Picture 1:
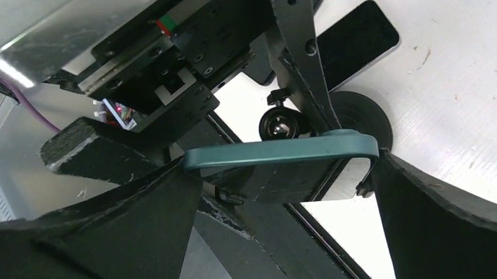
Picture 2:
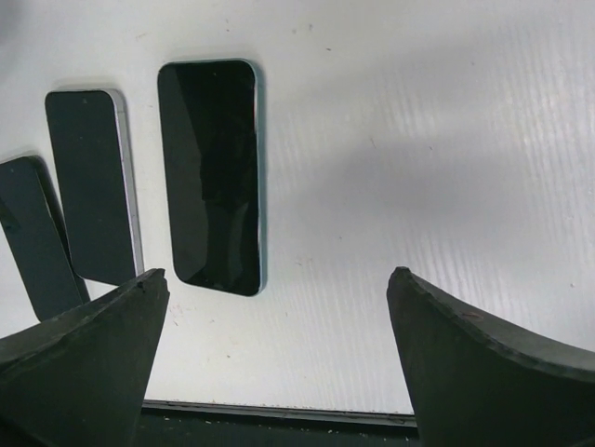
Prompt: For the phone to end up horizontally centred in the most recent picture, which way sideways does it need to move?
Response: right

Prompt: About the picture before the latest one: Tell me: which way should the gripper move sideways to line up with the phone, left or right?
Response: right

